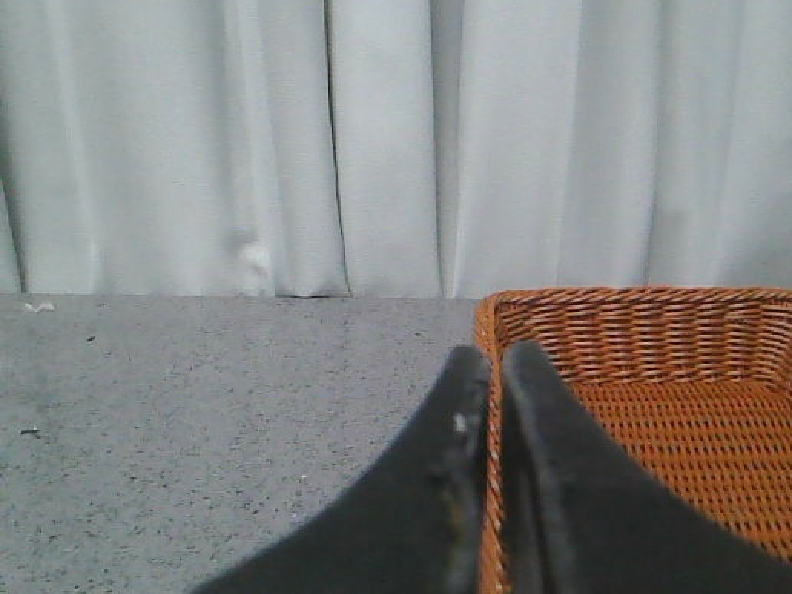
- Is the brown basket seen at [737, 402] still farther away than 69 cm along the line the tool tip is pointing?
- No
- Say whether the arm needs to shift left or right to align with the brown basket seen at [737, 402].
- Right
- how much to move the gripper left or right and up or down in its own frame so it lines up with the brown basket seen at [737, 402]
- Right 16.5 cm, down 21.4 cm
